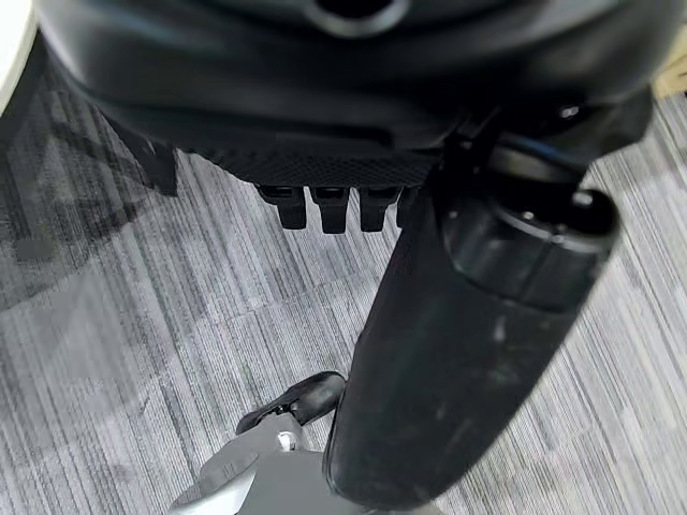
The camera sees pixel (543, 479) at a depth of 658 mm.
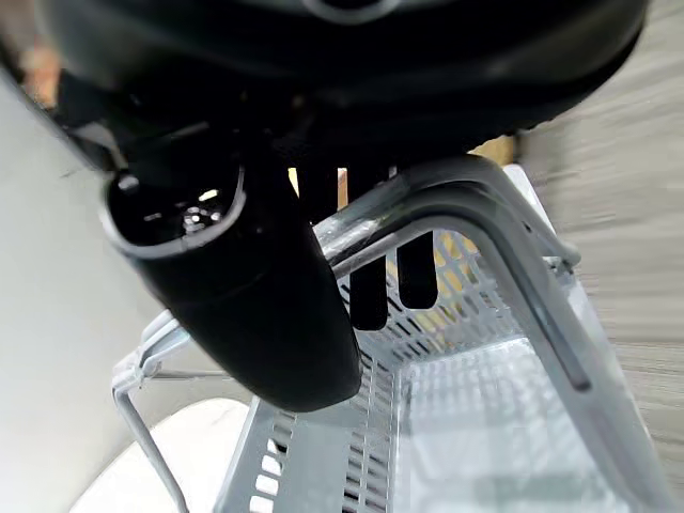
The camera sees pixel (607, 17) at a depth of 49 mm.
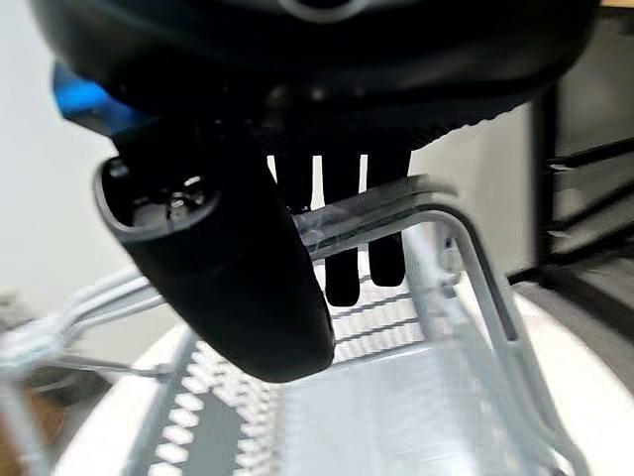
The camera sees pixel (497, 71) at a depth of 49 mm.
